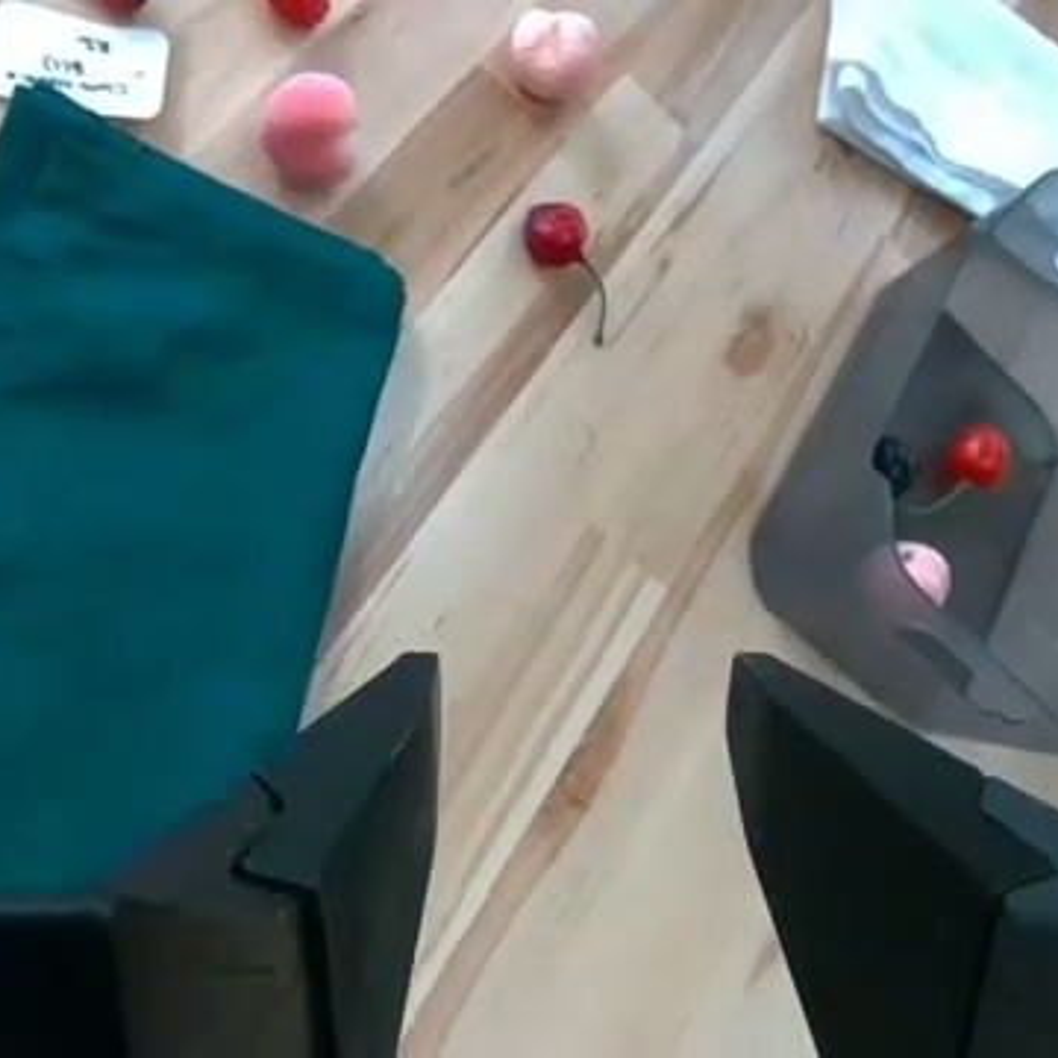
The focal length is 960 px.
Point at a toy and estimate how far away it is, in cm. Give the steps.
Location: (310, 121)
Edges: (263, 130), (351, 130)
Size in pixels = 351 - 263 = 88 px
Real size ≈ 2.8 cm
Depth = focal length × real size / size in pixels = 960 × 2.8 / 88 = 30.5 cm
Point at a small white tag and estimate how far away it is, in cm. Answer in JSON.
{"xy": [101, 60], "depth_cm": 29.8}
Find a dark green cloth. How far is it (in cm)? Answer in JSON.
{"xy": [54, 692], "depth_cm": 25.3}
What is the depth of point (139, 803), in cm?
25.6
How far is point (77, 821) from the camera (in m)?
0.249
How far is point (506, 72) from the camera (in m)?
0.363
